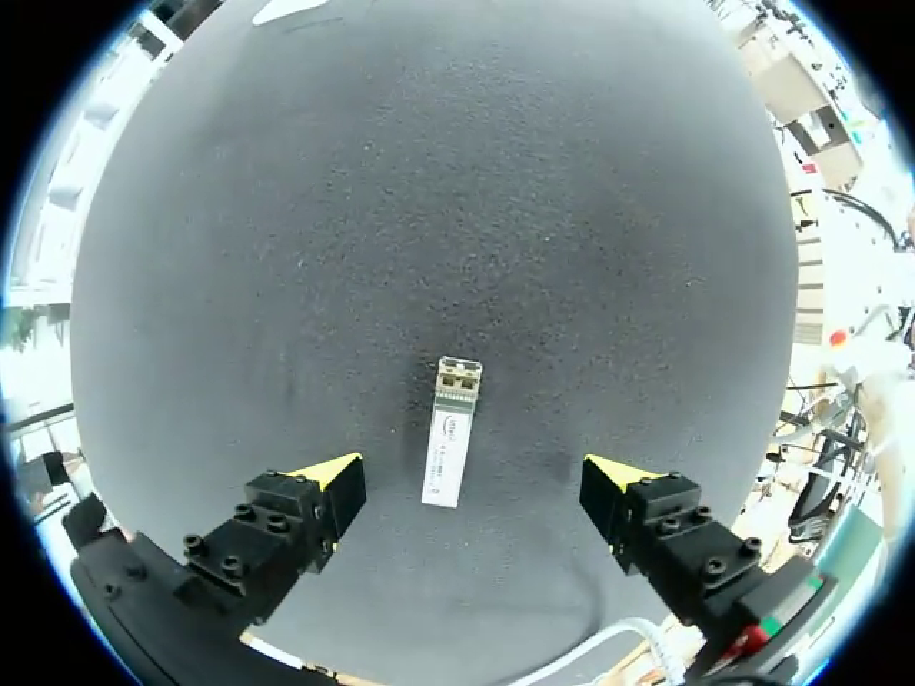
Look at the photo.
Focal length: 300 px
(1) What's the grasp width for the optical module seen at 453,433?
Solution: 1.3 cm.
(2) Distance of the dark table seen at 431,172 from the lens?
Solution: 10.0 cm.
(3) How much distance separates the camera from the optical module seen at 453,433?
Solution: 9.9 cm.
